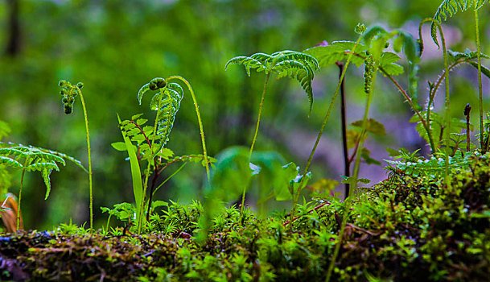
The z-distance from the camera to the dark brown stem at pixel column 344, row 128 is 468 millimetres.
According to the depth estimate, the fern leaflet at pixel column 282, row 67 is 363 millimetres from the camera.
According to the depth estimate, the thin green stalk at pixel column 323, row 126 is 343 millimetres from the camera.
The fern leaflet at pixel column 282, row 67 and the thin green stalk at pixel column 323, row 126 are 46 millimetres apart.
